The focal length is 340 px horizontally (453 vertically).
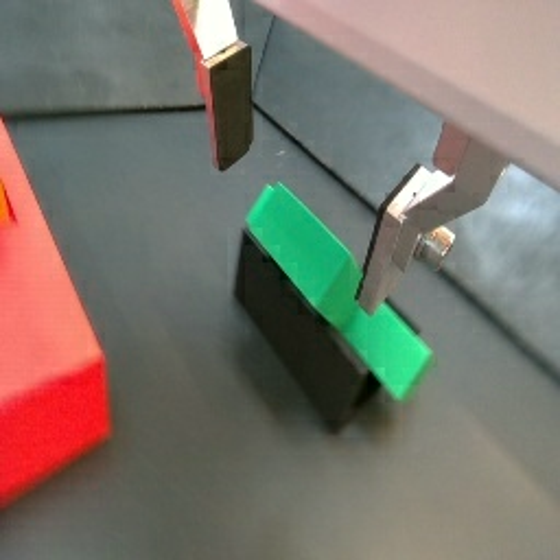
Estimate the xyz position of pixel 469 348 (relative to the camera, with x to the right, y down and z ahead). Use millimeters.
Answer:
(185, 47, 322)

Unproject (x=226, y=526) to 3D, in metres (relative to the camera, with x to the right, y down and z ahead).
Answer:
(-0.025, 0.096, 0.179)

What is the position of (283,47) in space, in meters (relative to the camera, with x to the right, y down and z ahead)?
(0.016, -0.293, 0.564)

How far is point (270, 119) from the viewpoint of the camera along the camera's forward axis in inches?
21.70

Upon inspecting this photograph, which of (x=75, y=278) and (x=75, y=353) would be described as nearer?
(x=75, y=353)

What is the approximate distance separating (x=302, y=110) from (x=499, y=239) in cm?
29.8

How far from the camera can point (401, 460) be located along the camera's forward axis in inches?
9.04

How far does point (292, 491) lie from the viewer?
0.20 meters

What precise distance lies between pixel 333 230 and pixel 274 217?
191 millimetres

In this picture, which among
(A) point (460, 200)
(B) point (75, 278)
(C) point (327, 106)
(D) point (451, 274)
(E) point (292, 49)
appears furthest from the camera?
(E) point (292, 49)

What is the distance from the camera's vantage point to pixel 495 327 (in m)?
0.36

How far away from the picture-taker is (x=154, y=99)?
0.46m

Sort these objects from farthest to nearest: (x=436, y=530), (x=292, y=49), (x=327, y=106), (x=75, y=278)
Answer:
(x=292, y=49)
(x=327, y=106)
(x=75, y=278)
(x=436, y=530)

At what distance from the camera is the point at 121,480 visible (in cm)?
17.9

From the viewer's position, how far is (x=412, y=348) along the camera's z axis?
8.41 inches

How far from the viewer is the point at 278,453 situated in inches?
8.28

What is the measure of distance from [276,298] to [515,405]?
8.72 inches

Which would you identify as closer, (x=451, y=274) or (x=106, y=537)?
(x=106, y=537)

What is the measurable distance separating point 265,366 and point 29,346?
0.473ft

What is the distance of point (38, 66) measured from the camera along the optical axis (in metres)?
0.37

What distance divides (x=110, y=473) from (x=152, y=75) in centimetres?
40.1

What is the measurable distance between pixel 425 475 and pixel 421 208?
0.18m

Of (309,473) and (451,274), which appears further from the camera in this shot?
(451,274)
